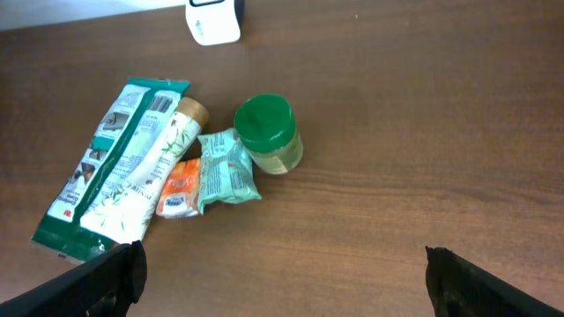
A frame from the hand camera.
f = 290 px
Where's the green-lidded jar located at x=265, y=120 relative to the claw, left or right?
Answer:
left
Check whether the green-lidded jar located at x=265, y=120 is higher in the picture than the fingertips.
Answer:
yes
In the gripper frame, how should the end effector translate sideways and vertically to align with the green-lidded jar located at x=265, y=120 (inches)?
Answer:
left 0.7 / down 0.9
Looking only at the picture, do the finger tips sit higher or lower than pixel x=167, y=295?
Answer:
higher
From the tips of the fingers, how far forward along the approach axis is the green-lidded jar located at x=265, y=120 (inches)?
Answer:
9.1
